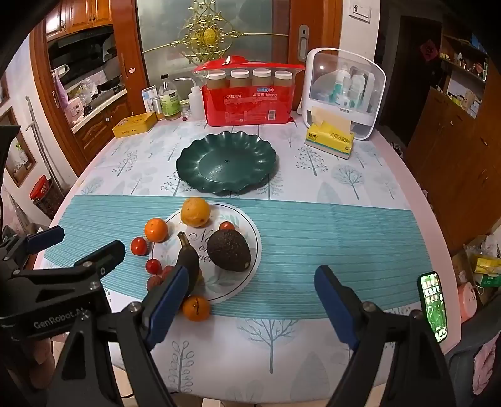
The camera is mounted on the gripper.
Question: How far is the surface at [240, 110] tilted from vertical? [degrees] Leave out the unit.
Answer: 8

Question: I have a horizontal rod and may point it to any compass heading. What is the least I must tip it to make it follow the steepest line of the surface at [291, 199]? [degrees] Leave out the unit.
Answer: 0

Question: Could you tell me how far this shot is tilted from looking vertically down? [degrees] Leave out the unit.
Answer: 40

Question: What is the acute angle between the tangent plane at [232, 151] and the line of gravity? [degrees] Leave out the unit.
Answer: 87

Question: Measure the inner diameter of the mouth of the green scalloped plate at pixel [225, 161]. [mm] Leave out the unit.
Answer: 217

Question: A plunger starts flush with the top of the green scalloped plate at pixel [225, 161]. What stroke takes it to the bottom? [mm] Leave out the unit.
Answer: 18

